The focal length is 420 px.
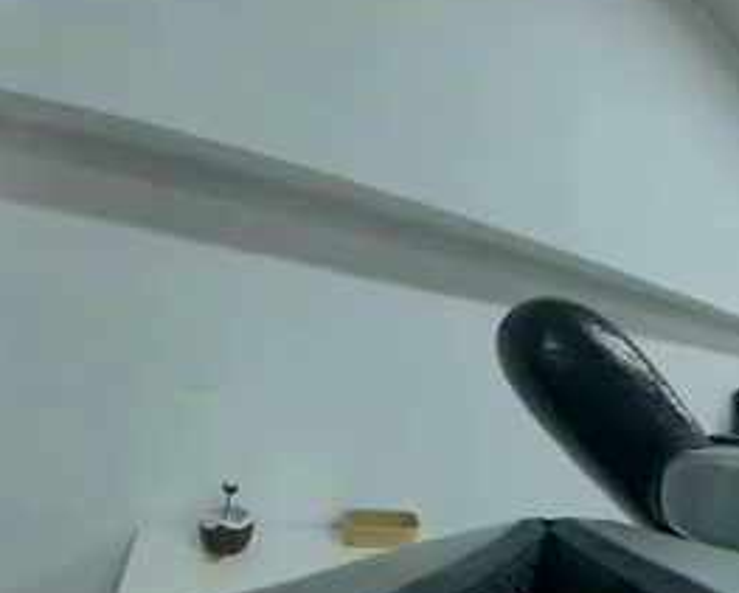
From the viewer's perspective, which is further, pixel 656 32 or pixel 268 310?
pixel 656 32

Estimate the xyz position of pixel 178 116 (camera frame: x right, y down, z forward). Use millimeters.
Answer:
(-377, -333, 818)

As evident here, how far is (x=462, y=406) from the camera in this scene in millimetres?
1096

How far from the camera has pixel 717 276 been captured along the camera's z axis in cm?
134.0

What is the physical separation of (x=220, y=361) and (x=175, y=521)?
1.160ft

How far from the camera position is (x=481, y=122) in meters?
1.027

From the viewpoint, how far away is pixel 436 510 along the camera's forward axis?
1.043m

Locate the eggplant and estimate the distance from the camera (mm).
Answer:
(599, 400), 102 mm

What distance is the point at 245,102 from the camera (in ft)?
2.813

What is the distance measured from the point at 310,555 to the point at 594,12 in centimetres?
185.8

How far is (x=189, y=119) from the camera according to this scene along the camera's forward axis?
2.702ft

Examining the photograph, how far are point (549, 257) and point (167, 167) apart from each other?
0.989 metres

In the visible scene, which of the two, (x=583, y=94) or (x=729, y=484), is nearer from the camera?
(x=729, y=484)

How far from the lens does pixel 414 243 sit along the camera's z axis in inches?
43.57

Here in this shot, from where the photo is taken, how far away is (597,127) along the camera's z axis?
1.171 meters

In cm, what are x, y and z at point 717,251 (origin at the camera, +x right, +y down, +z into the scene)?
(142.2, -21.3, 136.4)

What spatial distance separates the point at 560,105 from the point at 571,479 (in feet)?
3.908

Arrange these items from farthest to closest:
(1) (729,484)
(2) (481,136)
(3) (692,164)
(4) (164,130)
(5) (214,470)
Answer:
1. (3) (692,164)
2. (2) (481,136)
3. (5) (214,470)
4. (4) (164,130)
5. (1) (729,484)
